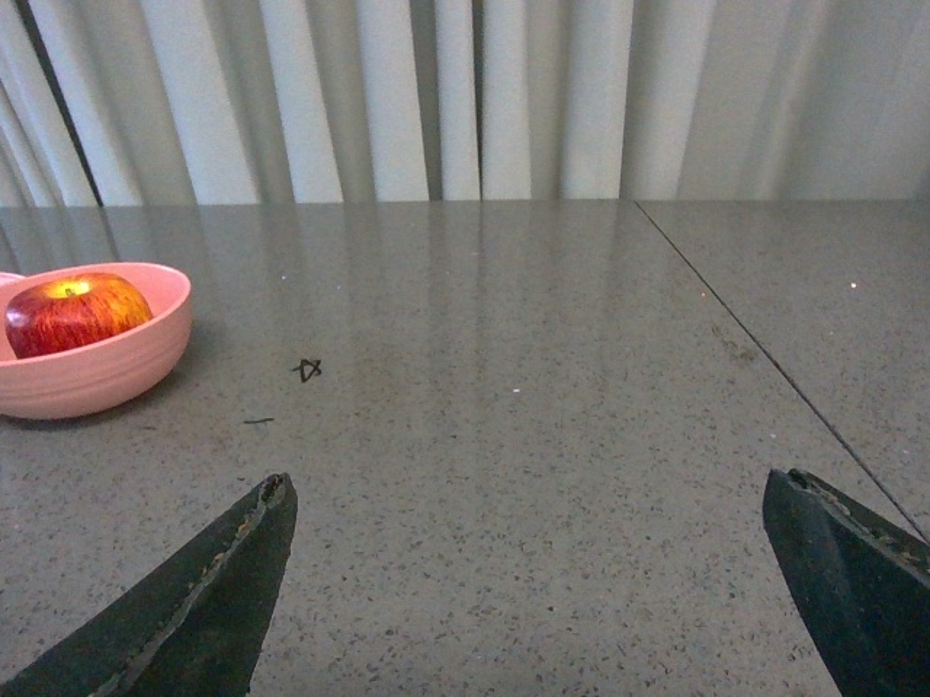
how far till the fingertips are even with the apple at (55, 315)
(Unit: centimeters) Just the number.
21.9

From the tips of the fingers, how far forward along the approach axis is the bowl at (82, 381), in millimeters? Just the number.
175

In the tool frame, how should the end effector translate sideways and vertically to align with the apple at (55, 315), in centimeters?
left 24.3 / down 7.5

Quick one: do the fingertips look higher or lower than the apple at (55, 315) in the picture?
lower

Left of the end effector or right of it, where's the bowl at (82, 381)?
left

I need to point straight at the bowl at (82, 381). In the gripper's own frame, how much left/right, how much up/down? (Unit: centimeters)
left 20.8 / down 9.1

